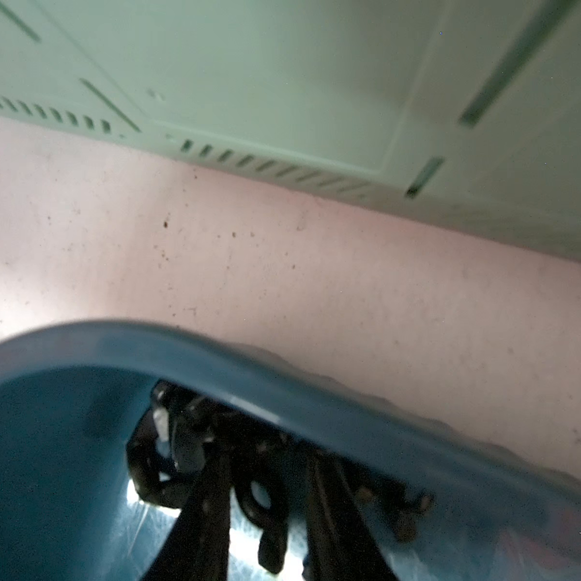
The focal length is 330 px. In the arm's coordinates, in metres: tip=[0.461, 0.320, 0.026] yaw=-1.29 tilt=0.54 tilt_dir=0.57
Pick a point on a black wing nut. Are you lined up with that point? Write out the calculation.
Black wing nut: pixel (262, 497)
Spot straight below the gripper: (280, 463)
Error right in the image ≈ -0.005 m
Error up in the image ≈ -0.010 m
Image right, in the arm's axes = (cos(yaw), sin(yaw)) = (cos(-1.29), sin(-1.29)) = (0.277, -0.961)
Image up, in the arm's axes = (-sin(yaw), cos(yaw)) = (0.961, 0.277)
Move = error right × image right + error up × image up = -0.005 × (0.277, -0.961) + (-0.010) × (0.961, 0.277) = (-0.011, 0.002) m
Goal = tip + move = (0.461, 0.320) + (-0.011, 0.002) = (0.450, 0.322) m
Length of the move = √((-0.011)² + 0.002²) = 0.011 m
Lined up (within 0.02 m)? 0.011 < 0.02, so yes
